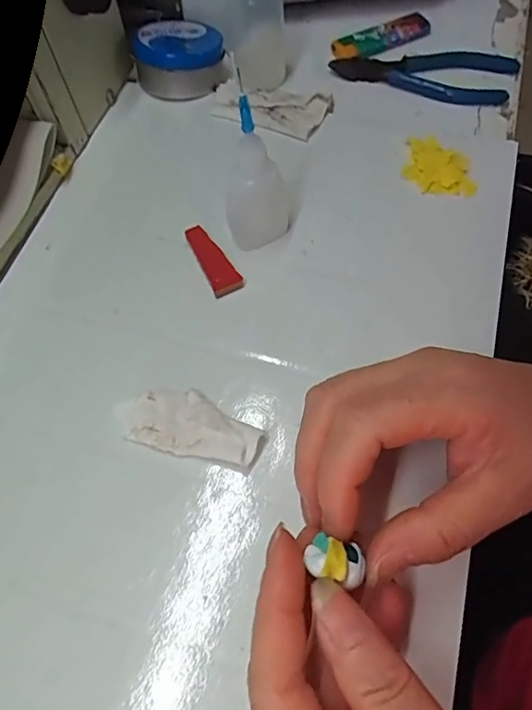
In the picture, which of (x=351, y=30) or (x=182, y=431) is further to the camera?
(x=351, y=30)

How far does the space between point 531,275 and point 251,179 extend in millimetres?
459

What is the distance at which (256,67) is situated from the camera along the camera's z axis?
37.8 cm

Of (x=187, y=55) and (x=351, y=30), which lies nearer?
(x=187, y=55)

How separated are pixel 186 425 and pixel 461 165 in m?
0.23

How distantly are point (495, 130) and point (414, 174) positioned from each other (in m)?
0.08

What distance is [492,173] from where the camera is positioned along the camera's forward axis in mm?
317

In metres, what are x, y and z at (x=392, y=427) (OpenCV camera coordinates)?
(0.043, 0.024, 0.174)

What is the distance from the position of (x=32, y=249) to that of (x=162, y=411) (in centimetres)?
14.3

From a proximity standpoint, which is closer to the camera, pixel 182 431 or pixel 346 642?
pixel 346 642

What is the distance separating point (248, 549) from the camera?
0.23 m

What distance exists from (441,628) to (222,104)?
0.34m

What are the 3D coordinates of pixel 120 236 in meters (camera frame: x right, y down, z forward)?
(-0.090, -0.073, 0.319)

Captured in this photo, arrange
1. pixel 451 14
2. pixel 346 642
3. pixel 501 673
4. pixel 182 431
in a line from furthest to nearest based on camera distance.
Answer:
pixel 451 14 → pixel 501 673 → pixel 182 431 → pixel 346 642

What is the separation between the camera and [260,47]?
14.49 inches

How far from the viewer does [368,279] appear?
11.64 inches

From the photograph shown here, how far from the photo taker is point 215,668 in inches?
8.14

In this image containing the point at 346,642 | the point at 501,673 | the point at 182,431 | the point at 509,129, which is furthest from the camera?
the point at 509,129

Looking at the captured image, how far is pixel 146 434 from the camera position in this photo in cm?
25.0

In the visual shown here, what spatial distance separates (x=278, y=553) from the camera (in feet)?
0.55

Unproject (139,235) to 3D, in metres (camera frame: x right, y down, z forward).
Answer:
(-0.078, -0.074, 0.318)

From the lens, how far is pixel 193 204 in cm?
31.8

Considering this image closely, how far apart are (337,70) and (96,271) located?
23.6cm
